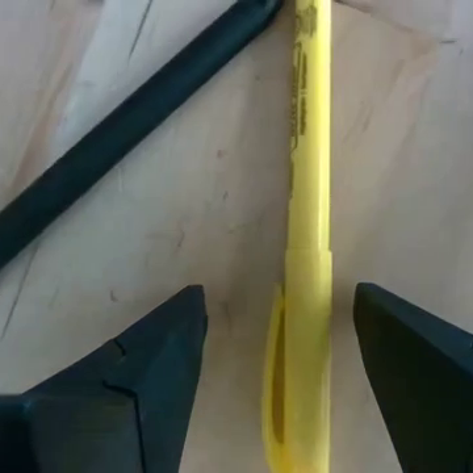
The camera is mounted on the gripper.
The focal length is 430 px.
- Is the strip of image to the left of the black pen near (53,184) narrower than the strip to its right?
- yes
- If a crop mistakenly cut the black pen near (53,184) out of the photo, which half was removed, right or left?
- left
